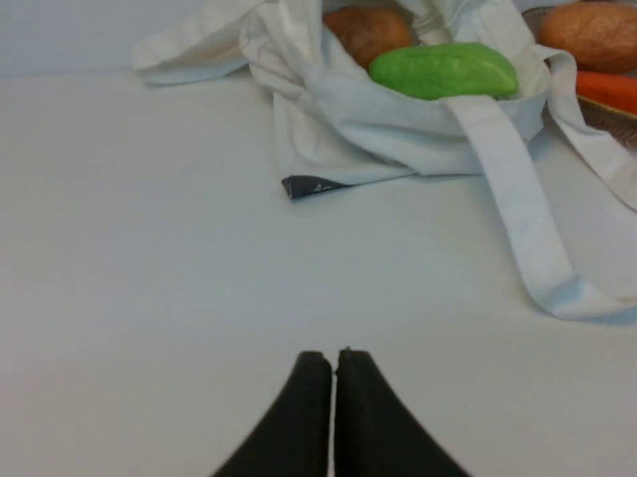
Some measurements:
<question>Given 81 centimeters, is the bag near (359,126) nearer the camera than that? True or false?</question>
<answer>true</answer>
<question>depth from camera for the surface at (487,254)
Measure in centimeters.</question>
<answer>34.6</answer>
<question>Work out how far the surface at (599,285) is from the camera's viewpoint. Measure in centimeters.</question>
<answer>32.4</answer>
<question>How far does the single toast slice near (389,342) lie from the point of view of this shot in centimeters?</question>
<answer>no single toast slice in this image</answer>
